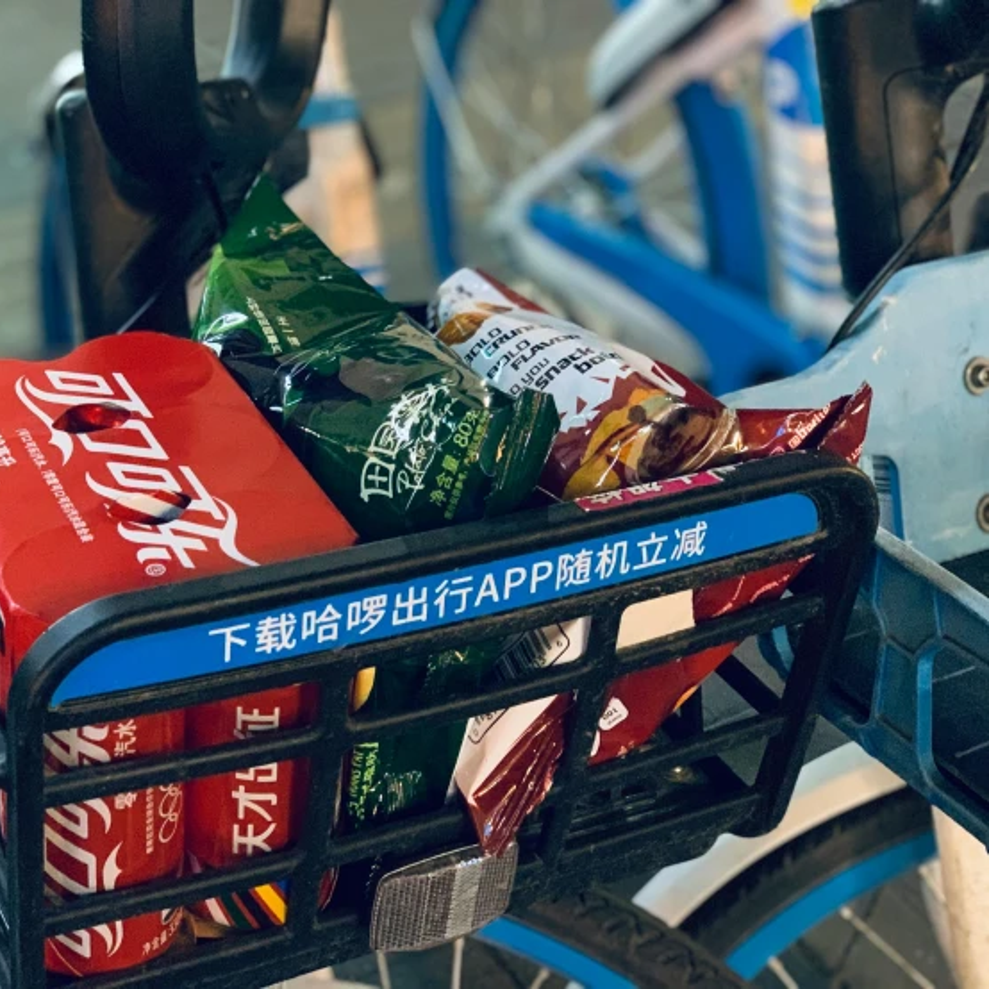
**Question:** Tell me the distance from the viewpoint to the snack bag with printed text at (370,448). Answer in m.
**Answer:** 0.77

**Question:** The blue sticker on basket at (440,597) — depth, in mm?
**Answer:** 721

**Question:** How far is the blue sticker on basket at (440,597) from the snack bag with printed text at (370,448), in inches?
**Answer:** 3

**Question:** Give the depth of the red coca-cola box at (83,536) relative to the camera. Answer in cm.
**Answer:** 73

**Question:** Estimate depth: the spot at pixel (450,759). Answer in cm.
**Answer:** 78

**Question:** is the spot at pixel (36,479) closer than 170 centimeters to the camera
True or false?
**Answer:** true

